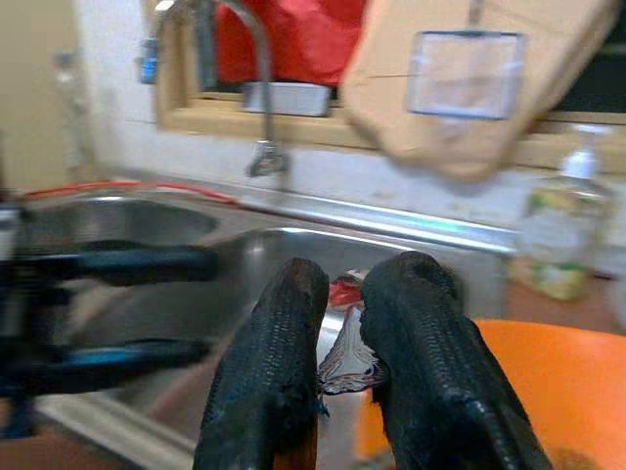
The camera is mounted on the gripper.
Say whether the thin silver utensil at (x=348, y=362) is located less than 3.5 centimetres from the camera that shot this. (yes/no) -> No.
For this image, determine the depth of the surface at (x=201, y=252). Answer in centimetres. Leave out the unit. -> 20.1
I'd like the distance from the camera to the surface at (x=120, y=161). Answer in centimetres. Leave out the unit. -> 89.3
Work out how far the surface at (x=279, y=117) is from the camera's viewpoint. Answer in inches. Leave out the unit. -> 27.7
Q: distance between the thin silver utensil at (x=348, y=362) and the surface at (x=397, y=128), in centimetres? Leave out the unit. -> 54.0
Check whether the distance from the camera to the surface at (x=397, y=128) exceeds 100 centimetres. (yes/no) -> No.
